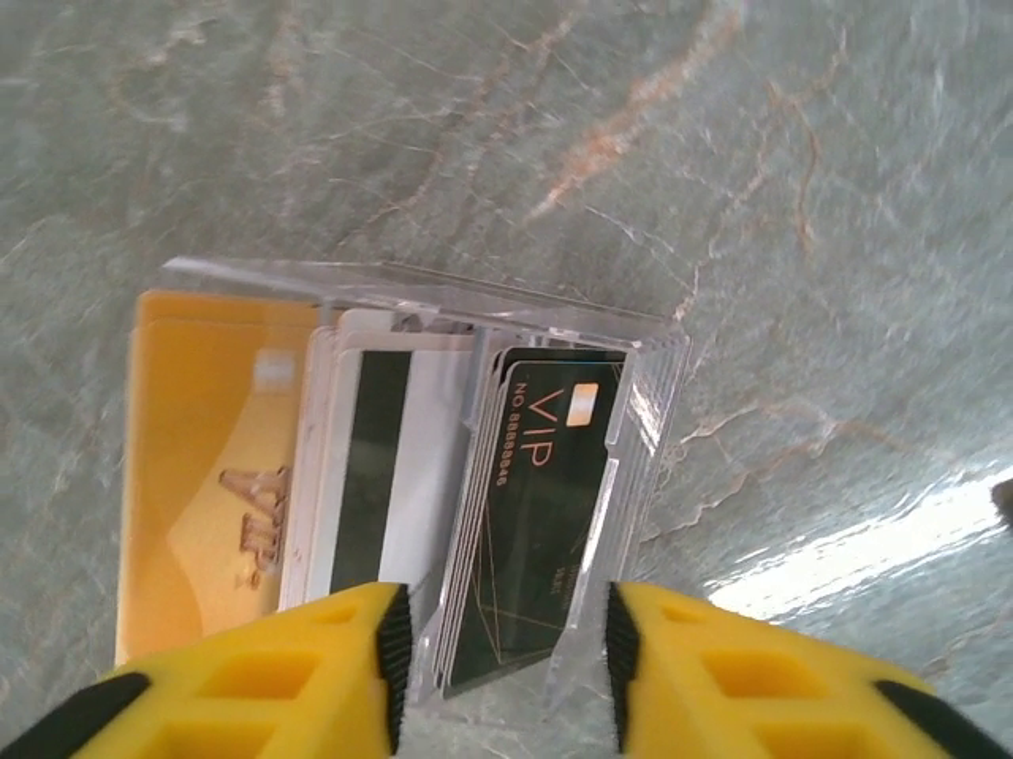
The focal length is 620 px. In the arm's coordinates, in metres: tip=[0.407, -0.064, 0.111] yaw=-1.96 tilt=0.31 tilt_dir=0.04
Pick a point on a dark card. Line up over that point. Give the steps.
Dark card: at (531, 521)
Where the gripper would land: (540, 484)
Gap right in the image ≈ -0.003 m
Gap up in the image ≈ -0.010 m
Image right, in the arm's axes = (cos(yaw), sin(yaw)) = (cos(-1.96), sin(-1.96)) = (-0.379, -0.925)
Image up, in the arm's axes = (-sin(yaw), cos(yaw)) = (0.925, -0.379)
Move = gap right × image right + gap up × image up = -0.003 × (-0.379, -0.925) + (-0.010) × (0.925, -0.379) = (-0.008, 0.007) m
Target = tip + move = (0.407, -0.064) + (-0.008, 0.007) = (0.399, -0.057) m
Distance to move = √((-0.008)² + 0.007²) = 0.011 m
Lined up to begin with (within 0.02 m)? 0.011 < 0.02, so yes
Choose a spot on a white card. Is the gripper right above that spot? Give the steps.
White card: at (380, 473)
Where the gripper would land: (540, 484)
Gap right in the image ≈ -0.035 m
Gap up in the image ≈ 0.006 m
Image right, in the arm's axes = (cos(yaw), sin(yaw)) = (cos(-1.96), sin(-1.96)) = (-0.379, -0.925)
Image up, in the arm's axes = (-sin(yaw), cos(yaw)) = (0.925, -0.379)
Move = gap right × image right + gap up × image up = -0.035 × (-0.379, -0.925) + 0.006 × (0.925, -0.379) = (0.019, 0.030) m
Target = tip + move = (0.407, -0.064) + (0.019, 0.030) = (0.426, -0.034) m
Distance to move = √(0.019² + 0.030²) = 0.036 m
Lined up (within 0.02 m)? 0.036 ≥ 0.02, so no
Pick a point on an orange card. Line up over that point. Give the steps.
Orange card: at (198, 473)
Where the gripper would land: (540, 484)
Gap right in the image ≈ -0.075 m
Gap up in the image ≈ 0.007 m
Image right, in the arm's axes = (cos(yaw), sin(yaw)) = (cos(-1.96), sin(-1.96)) = (-0.379, -0.925)
Image up, in the arm's axes = (-sin(yaw), cos(yaw)) = (0.925, -0.379)
Move = gap right × image right + gap up × image up = -0.075 × (-0.379, -0.925) + 0.007 × (0.925, -0.379) = (0.035, 0.067) m
Target = tip + move = (0.407, -0.064) + (0.035, 0.067) = (0.442, 0.003) m
Distance to move = √(0.035² + 0.067²) = 0.076 m
Lined up to begin with (within 0.02 m)? 0.076 ≥ 0.02, so no
